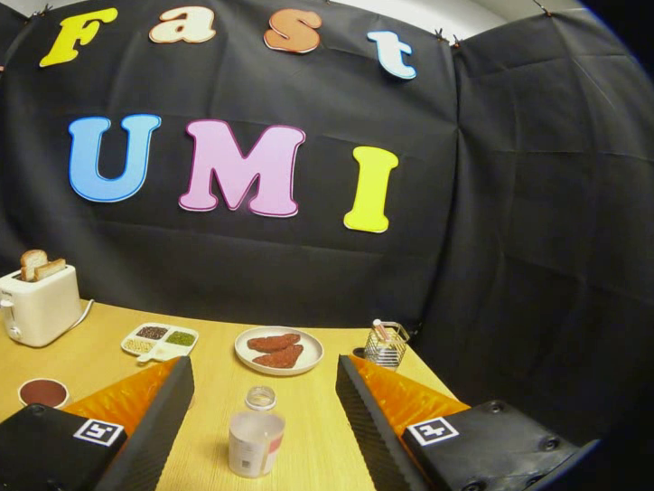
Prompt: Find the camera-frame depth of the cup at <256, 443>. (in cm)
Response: 21.6 cm

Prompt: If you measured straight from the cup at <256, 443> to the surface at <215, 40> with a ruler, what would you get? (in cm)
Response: 113.2 cm

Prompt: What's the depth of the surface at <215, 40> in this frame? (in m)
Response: 0.692 m

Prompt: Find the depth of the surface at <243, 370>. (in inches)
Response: 19.8 in

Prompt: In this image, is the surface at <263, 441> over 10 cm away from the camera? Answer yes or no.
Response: yes

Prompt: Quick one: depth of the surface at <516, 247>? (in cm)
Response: 76.2 cm

